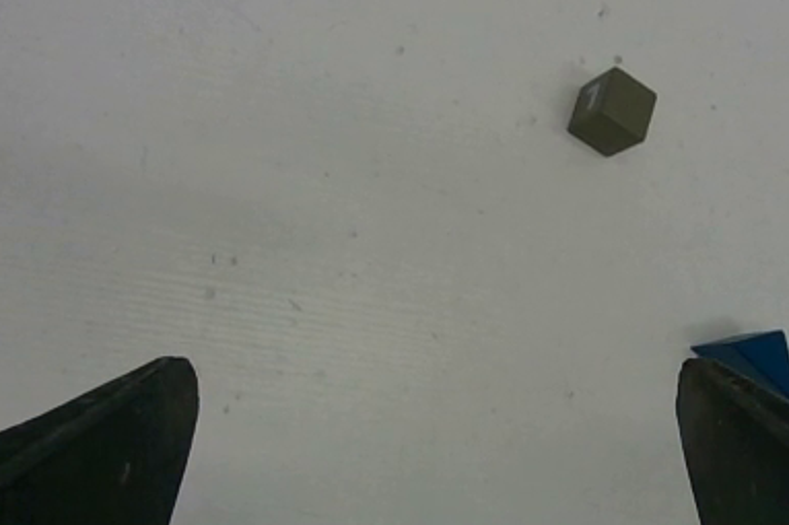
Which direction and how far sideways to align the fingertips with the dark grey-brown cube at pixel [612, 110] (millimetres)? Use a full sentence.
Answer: The left-right offset of the dark grey-brown cube at pixel [612, 110] with respect to the end effector is 79 mm to the right.
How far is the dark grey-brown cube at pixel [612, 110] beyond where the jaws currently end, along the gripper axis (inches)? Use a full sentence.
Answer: The axial distance from the jaws to the dark grey-brown cube at pixel [612, 110] is 9.6 in.
